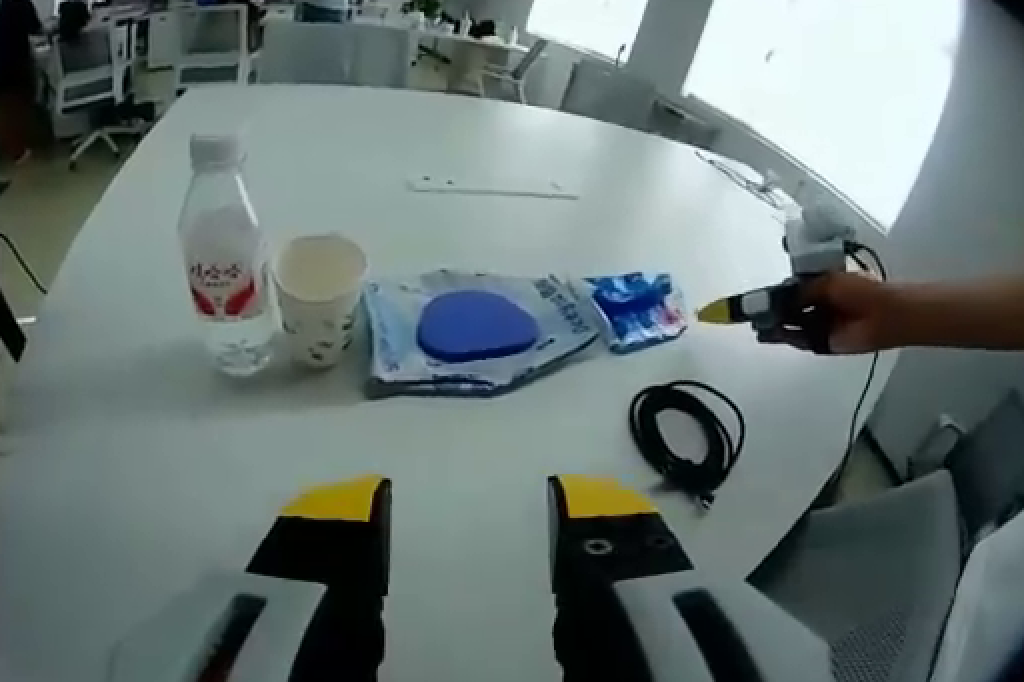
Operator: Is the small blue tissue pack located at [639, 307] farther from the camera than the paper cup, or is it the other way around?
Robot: the small blue tissue pack
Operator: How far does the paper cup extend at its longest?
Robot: 94 mm
